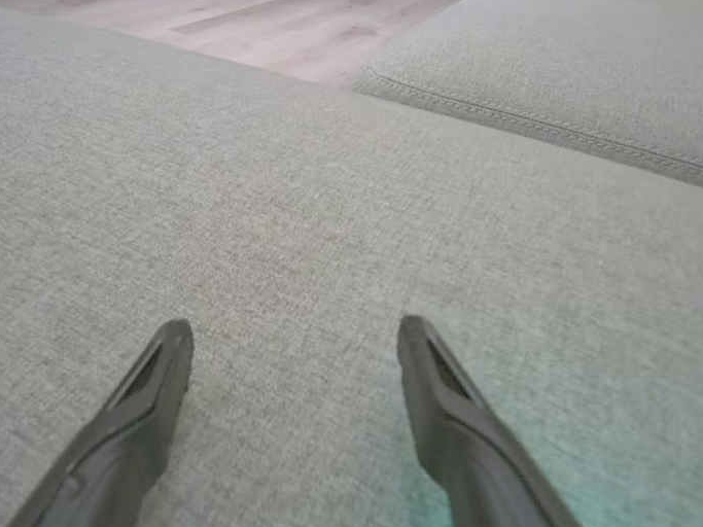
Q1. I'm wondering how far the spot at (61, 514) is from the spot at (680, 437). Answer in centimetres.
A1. 12.2

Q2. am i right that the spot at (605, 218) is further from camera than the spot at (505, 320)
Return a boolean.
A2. true

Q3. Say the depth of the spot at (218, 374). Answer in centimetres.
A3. 10.6

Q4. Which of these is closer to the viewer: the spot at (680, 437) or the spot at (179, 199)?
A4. spot at (680, 437)

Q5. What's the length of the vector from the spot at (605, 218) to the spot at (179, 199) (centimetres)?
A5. 15.1

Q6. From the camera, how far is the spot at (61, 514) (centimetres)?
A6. 5.8

